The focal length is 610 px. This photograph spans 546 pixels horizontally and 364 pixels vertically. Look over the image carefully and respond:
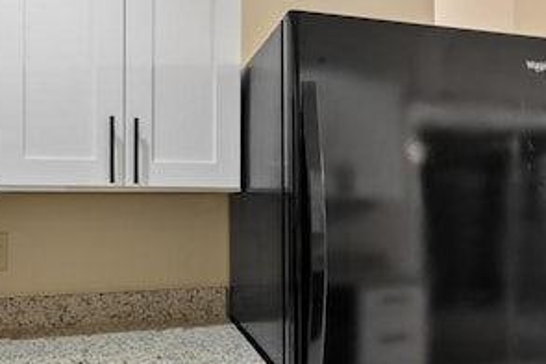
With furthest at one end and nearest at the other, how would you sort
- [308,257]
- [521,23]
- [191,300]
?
[521,23]
[191,300]
[308,257]

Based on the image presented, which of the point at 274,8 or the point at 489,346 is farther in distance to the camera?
the point at 274,8

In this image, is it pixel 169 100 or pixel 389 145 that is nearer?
pixel 389 145

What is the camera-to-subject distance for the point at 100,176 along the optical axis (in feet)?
5.72

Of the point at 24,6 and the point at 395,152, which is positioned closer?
the point at 395,152

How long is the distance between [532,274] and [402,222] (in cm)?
41

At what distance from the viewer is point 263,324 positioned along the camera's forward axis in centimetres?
164

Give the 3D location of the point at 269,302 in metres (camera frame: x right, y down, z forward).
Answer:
(-0.01, 0.32, 1.58)

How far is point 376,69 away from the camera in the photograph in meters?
1.42

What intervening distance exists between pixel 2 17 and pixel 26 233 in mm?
712

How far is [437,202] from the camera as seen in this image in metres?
1.46

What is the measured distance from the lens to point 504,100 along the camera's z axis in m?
1.52

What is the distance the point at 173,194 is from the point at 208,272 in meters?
0.30

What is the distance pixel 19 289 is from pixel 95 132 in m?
0.65

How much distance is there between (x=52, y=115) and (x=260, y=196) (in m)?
0.62

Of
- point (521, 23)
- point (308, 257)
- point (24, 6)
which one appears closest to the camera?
point (308, 257)

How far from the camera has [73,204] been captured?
2045mm

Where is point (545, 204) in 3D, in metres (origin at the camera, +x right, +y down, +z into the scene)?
(0.71, 0.06, 1.57)

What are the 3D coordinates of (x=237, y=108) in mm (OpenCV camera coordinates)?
(-107, -228, 1869)

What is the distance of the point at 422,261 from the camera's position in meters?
1.44

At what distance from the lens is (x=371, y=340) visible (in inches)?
55.2

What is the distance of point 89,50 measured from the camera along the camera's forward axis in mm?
1738

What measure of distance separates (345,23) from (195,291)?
113 centimetres
